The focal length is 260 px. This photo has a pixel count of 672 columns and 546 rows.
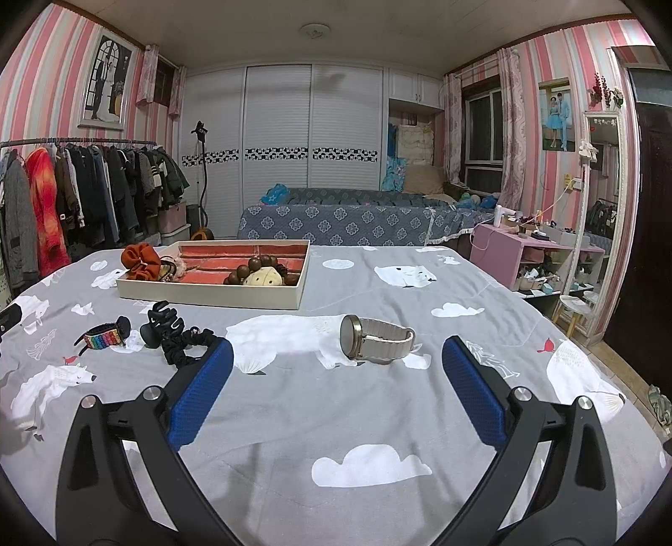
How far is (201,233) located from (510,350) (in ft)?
11.144

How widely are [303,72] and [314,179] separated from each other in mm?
1615

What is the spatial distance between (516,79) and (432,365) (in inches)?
112.07

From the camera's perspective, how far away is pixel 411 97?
3046mm

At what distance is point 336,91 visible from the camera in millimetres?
2965

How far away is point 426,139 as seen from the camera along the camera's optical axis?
11.129 feet

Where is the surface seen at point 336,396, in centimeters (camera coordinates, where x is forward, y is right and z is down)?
(20.4, 0.0, 10.5)

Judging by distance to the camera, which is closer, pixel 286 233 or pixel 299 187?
pixel 286 233

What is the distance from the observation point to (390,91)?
3.003 metres

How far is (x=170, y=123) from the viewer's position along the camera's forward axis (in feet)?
8.834

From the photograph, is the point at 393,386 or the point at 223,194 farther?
the point at 223,194

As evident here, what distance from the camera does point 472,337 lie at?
278mm

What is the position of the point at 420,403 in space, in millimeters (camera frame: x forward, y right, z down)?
(190, 71, 110)

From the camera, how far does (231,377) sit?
0.219m

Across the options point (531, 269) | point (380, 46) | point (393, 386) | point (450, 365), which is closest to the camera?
point (450, 365)

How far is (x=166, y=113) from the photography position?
251.7 centimetres

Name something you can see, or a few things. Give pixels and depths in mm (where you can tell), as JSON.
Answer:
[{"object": "walls", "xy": [24, 87]}, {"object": "black-and-white patterned band", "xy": [345, 155]}, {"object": "tall white-framed mirror", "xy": [605, 209]}, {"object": "round ceiling lamp", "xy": [315, 29]}, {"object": "low pink table", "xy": [508, 248], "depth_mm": 1402}]

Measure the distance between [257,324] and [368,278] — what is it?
0.208 meters
